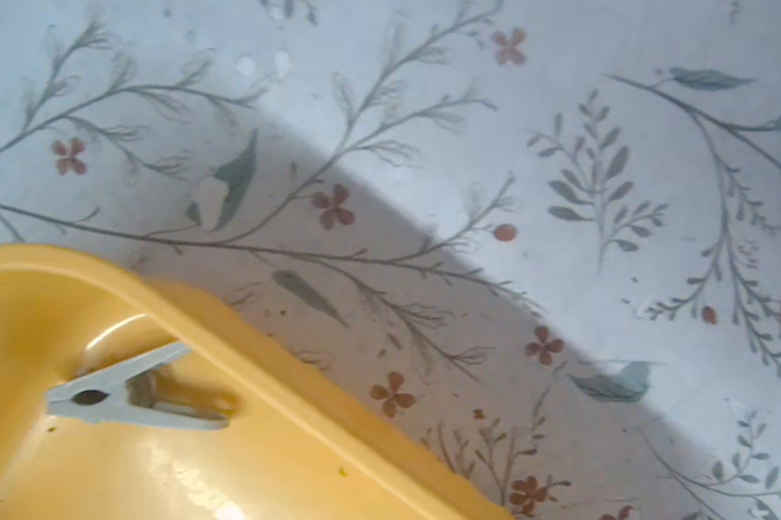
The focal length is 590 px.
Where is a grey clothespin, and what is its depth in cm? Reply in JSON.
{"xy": [113, 395], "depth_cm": 19.1}
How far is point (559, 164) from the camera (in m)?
0.202
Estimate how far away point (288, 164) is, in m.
0.199
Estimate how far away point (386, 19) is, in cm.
19.6
